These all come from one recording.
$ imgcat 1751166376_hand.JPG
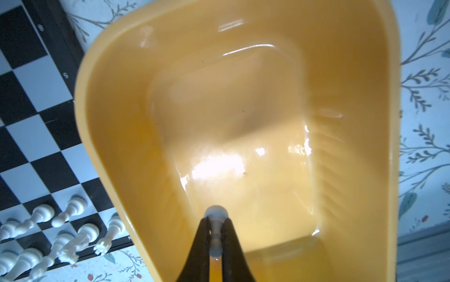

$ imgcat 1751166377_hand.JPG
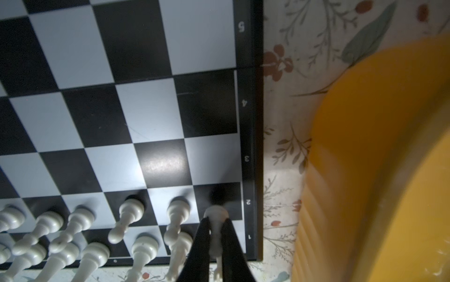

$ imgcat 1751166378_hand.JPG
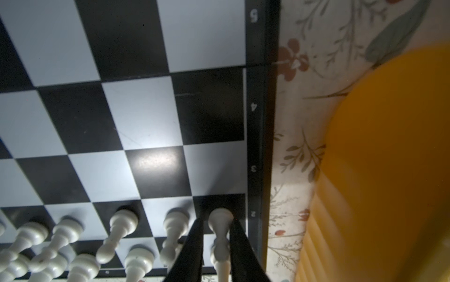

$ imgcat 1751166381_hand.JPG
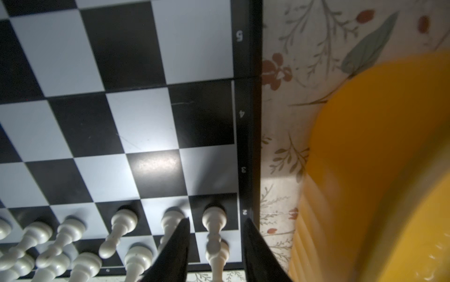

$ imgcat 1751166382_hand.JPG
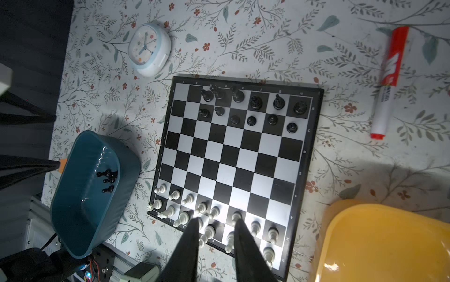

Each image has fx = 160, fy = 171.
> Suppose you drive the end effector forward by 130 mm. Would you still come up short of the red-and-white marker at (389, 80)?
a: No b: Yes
b
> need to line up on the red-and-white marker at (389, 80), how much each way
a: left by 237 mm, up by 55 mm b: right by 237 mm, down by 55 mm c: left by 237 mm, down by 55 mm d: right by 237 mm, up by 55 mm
d
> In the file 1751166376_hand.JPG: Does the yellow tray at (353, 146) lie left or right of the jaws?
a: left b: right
b
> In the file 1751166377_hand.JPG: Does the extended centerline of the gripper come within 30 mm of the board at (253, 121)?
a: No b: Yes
a
